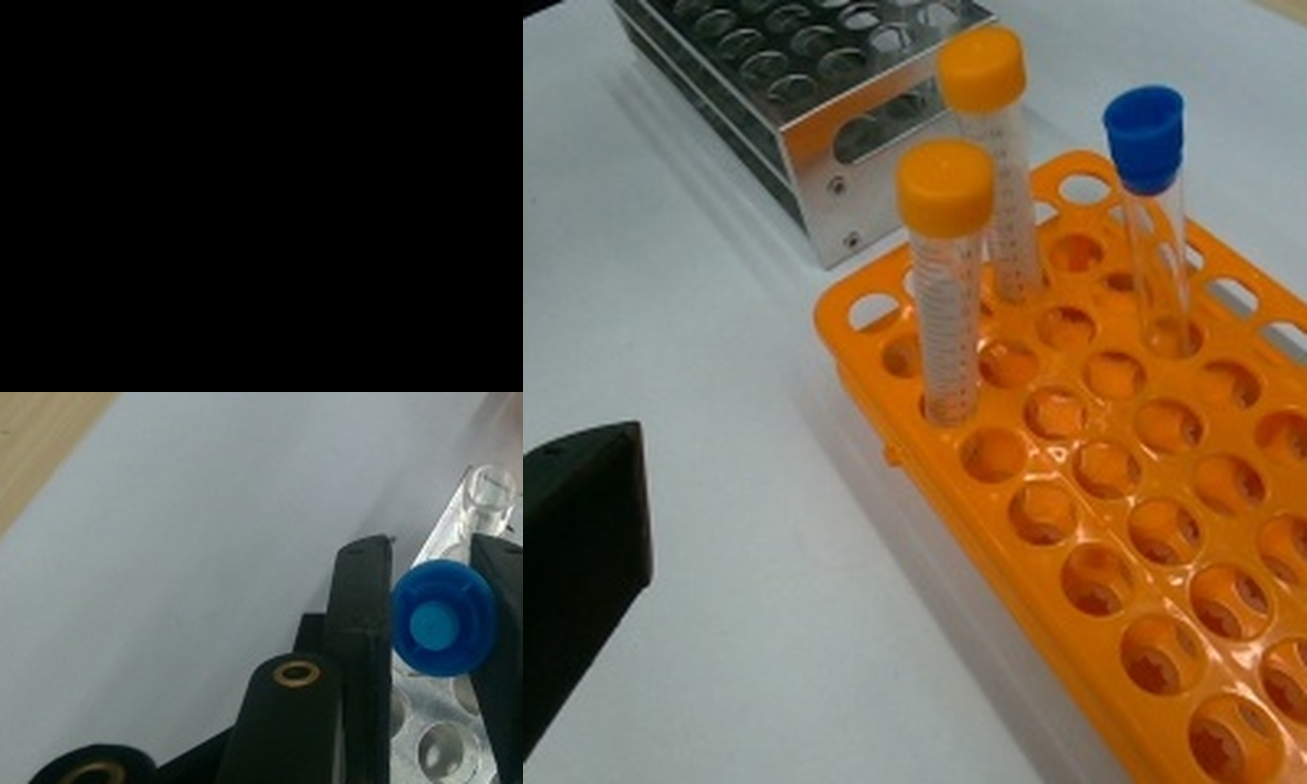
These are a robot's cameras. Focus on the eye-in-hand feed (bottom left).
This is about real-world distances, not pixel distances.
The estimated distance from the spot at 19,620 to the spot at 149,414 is 11.4 cm.
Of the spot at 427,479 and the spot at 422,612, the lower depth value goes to the spot at 422,612.
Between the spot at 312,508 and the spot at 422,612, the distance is 18.6 cm.
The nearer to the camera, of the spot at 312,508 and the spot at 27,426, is the spot at 312,508.
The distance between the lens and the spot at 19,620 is 28.0 cm.
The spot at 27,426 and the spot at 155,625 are 14.4 cm apart.
